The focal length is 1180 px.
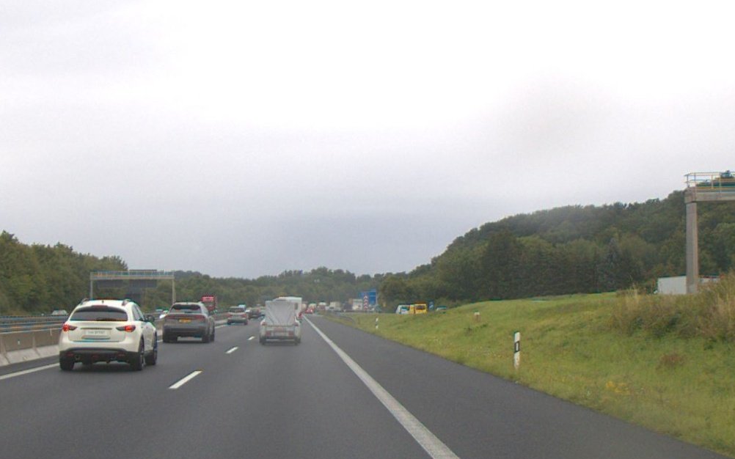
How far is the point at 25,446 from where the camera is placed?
1264 cm

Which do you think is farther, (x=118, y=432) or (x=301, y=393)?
(x=301, y=393)

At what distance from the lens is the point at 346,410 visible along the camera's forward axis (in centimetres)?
1798

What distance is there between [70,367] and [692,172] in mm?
50989

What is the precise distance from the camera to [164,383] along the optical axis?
23452 mm

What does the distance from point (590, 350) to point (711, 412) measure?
15537 millimetres

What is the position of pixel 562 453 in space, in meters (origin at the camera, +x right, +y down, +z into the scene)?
(2.11, 2.31, 12.82)

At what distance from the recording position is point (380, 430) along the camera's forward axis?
14852mm

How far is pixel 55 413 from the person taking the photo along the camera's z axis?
16.8m

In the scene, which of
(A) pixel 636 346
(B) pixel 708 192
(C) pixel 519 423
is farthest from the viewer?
(B) pixel 708 192

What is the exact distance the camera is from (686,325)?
2952 cm

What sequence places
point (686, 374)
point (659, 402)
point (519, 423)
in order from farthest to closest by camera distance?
1. point (686, 374)
2. point (659, 402)
3. point (519, 423)

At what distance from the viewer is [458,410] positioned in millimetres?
18082

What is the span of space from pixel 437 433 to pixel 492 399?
5.98 meters

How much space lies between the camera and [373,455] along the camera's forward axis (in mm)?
12392

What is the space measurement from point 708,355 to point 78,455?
675 inches

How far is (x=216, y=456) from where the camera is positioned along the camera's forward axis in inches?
483

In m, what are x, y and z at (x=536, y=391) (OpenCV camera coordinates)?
(3.18, 2.92, 22.32)

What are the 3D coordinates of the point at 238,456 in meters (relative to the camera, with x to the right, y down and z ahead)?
(-1.33, 2.23, 12.09)

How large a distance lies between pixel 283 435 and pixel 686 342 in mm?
16462

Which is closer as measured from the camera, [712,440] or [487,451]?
[487,451]

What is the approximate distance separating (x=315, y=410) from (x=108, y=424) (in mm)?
3717

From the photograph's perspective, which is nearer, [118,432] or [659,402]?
[118,432]
